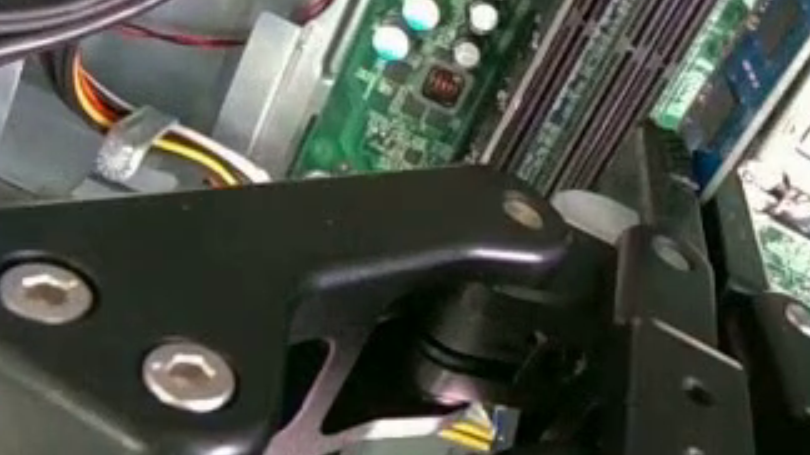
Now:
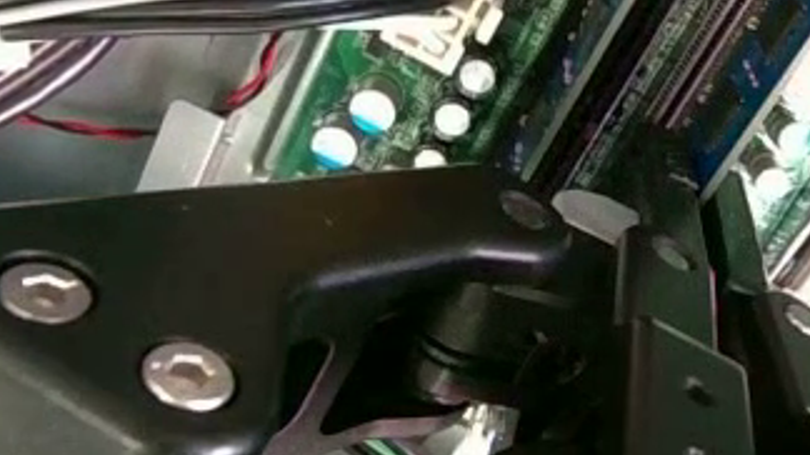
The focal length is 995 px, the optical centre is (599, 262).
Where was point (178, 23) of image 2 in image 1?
out of view
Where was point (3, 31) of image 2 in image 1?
out of view
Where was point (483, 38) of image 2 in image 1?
out of view
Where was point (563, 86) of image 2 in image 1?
out of view
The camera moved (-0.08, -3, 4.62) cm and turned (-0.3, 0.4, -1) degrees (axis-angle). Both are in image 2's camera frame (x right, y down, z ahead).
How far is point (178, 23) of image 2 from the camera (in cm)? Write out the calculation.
Same point in image 1: out of view, so can't triangulate
Depth ≈ 11.6 cm
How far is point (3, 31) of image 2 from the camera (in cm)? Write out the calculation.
Same point in image 1: out of view, so can't triangulate
Depth ≈ 11.0 cm
